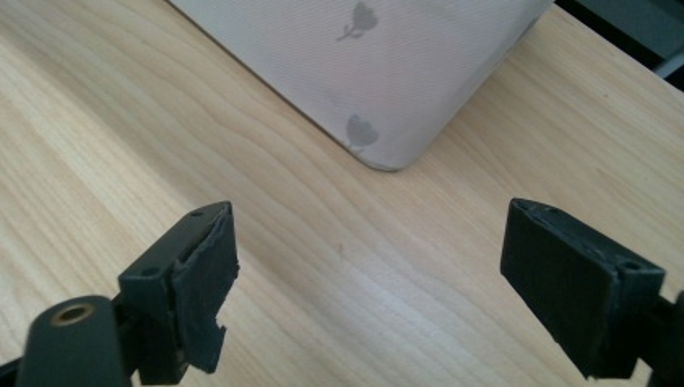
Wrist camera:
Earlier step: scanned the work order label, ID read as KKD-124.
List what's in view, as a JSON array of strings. ["left gripper finger", "right gripper finger", "light wood-look tabletop", "pale item with grey flower prints"]
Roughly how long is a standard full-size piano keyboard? About 1.2 m
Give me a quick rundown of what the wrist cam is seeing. The camera looks down at a light surface with visible grain, with two dark gripper fingers held apart at the left and right. A pale item with a rounded corner and grey flower prints comes in from the top. The space between the fingers is empty.
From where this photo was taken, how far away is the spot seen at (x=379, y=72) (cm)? 15.6
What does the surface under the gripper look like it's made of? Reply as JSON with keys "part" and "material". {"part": "surface under the gripper", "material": "light wood or wood-effect laminate"}
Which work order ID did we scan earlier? KKD-124
